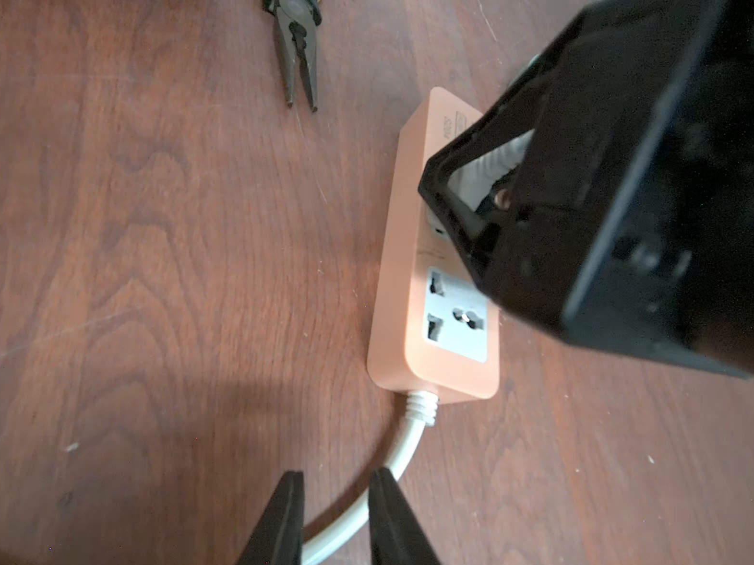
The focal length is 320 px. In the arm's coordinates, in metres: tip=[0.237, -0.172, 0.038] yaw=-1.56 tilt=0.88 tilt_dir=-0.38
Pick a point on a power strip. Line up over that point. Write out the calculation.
Power strip: pixel (434, 340)
Where the gripper would land: (306, 459)
Gap right in the image ≈ 0.040 m
Gap up in the image ≈ 0.040 m
Image right, in the arm's axes = (cos(yaw), sin(yaw)) = (cos(-1.56), sin(-1.56)) = (0.011, -1.000)
Image up, in the arm's axes = (-sin(yaw), cos(yaw)) = (1.000, 0.011)
Move = gap right * image right + gap up * image up = 0.040 * (0.011, -1.000) + 0.040 * (1.000, 0.011) = (0.040, -0.040) m
Goal = tip + move = (0.237, -0.172) + (0.040, -0.040) = (0.277, -0.212) m
Distance to move = sqrt(0.040^2 + (-0.040)^2) = 0.057 m
Lined up before the move (within 0.02 m)? 0.057 >= 0.02, so no
